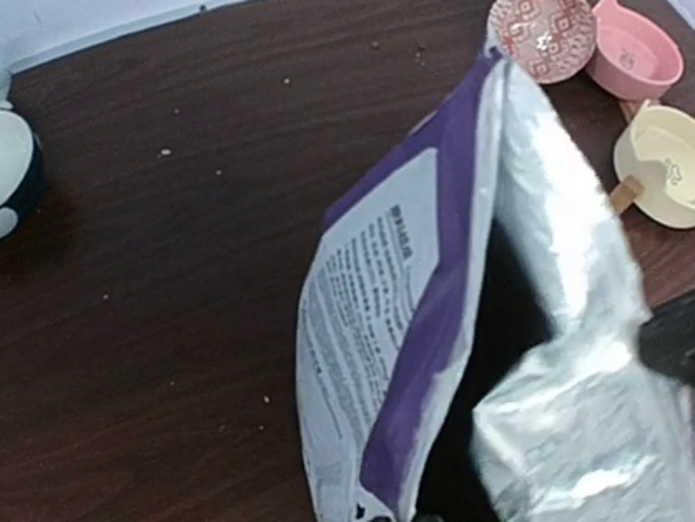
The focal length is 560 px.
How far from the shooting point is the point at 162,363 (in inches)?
15.78

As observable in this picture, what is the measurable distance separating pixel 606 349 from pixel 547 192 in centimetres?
5.0

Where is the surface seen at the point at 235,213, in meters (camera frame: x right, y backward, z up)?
(-0.094, -0.460, 0.039)

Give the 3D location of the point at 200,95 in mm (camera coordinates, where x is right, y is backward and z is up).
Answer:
(-144, -512, 158)

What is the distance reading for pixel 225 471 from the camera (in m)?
0.37

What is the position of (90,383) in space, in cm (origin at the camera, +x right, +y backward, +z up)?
(-19.5, -38.8, -9.2)

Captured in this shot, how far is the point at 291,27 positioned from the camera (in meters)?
0.56

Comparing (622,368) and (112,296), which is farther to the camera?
(112,296)

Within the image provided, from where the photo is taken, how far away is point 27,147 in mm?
402

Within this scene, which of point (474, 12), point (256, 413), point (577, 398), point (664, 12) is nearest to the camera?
point (577, 398)

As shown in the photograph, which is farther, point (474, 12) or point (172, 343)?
point (474, 12)

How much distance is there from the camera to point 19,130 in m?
0.41

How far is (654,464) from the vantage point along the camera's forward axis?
5.40 inches

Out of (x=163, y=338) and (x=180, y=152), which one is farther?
(x=180, y=152)

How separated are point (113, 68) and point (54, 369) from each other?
30.8 centimetres

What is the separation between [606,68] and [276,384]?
46.3 cm

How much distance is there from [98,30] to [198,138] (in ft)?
0.69

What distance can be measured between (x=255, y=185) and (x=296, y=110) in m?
0.09

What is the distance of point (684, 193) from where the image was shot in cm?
49.1

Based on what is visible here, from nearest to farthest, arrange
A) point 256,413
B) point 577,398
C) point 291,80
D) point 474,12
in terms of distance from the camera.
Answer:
point 577,398 < point 256,413 < point 291,80 < point 474,12

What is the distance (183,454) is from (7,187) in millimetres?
265

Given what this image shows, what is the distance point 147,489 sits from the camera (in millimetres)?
360

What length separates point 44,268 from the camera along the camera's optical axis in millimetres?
423
